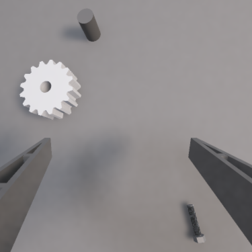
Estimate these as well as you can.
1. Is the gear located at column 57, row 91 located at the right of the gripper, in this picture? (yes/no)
No.
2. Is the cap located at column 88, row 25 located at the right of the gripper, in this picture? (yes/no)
No.
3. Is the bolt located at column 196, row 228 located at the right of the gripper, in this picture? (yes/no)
Yes.
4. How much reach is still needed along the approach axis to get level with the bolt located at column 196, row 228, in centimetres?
1.3 centimetres or so.
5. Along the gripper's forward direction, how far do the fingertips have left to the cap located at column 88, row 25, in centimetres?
The cap located at column 88, row 25: 9.5 centimetres.
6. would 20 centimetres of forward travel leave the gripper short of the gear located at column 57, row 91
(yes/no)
No.
